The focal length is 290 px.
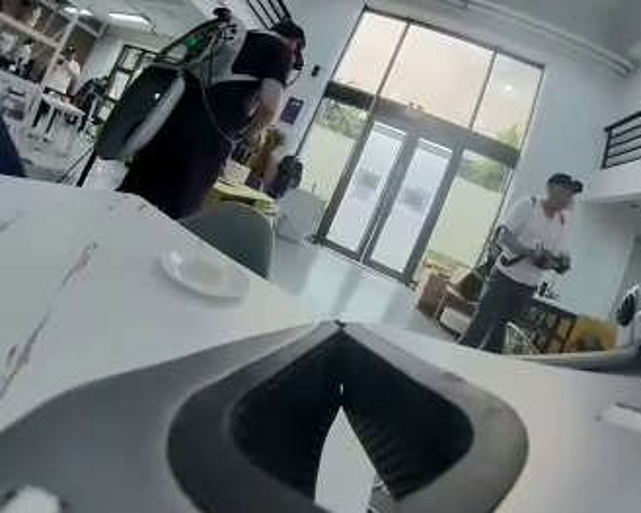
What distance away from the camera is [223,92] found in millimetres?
1027

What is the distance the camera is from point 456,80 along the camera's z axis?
394.0 cm

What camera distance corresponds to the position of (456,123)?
159.90 inches

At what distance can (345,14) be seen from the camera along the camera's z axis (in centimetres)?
398.9

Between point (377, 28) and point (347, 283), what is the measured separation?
4.318 metres

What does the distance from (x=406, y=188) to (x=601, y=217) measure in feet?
10.574

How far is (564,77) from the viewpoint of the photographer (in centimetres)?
333.5

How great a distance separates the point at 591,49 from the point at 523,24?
121.5cm

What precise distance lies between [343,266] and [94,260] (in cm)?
405.4

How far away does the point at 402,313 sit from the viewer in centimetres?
329.3

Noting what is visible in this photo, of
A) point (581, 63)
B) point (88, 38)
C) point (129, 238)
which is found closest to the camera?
point (129, 238)

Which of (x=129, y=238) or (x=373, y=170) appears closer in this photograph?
(x=129, y=238)

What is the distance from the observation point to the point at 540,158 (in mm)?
3694

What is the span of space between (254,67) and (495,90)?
4.614m

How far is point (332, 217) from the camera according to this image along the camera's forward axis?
469.7 centimetres

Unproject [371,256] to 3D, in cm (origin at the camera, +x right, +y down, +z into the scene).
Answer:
(79.4, 1.3, 466.0)

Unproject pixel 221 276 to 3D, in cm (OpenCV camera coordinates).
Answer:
(-17.1, 3.7, 50.9)

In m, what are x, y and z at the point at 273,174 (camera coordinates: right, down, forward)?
(-0.736, -1.242, 4.402)

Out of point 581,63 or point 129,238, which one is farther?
point 581,63

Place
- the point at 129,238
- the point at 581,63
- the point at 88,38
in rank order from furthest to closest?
the point at 88,38 > the point at 581,63 > the point at 129,238

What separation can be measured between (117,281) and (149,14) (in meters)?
5.526

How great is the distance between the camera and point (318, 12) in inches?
160.23

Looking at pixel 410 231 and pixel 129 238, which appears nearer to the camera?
pixel 129 238
